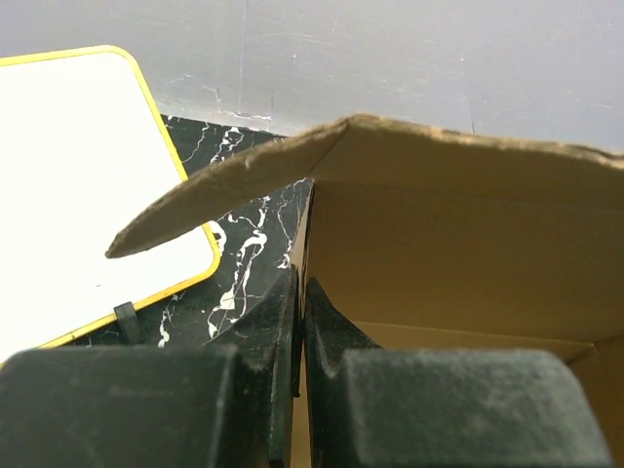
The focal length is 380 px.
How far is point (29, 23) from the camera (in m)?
0.45
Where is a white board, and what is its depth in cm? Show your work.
Location: (77, 185)
Opposite edges: (111, 46), (111, 321)
Apparent size = 321 - 46 = 275 px
Physical size ~ 22.4 cm
Distance from the camera = focal length * physical size / apparent size = 380 * 22.4 / 275 = 31.0 cm
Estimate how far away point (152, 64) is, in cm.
47.3
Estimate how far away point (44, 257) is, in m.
0.28
